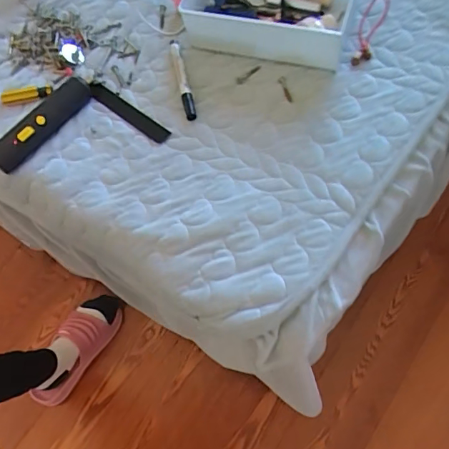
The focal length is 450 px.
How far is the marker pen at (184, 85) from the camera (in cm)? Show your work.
Edge pixels: (172, 40), (193, 120)
Real size parallel to the image plane ≈ 11.4 cm
Size in pixels = sqrt((193 - 172)^2 + (120 - 40)^2) = 83 px
Depth = focal length * real size / size in pixels = 450 * 11.4 / 83 = 61.8 cm
